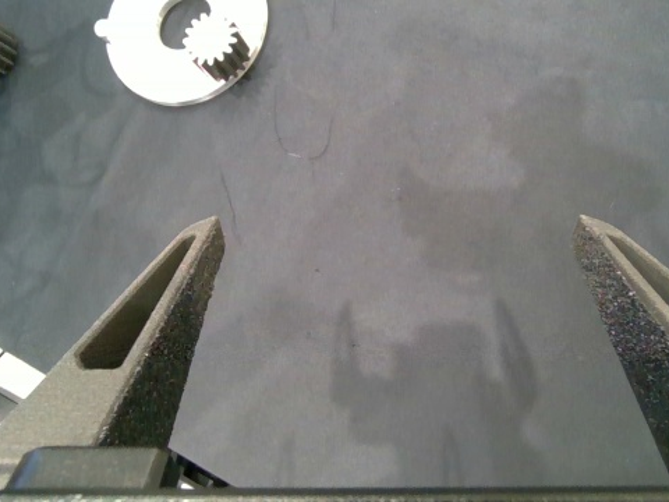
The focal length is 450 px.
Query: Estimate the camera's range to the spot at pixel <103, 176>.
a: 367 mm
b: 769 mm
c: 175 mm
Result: a
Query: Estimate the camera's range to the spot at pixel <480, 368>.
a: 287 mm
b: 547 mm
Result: a
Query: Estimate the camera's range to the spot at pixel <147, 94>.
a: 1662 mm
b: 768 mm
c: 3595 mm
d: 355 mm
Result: d
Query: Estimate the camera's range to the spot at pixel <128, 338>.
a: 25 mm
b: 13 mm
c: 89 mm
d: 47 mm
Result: c
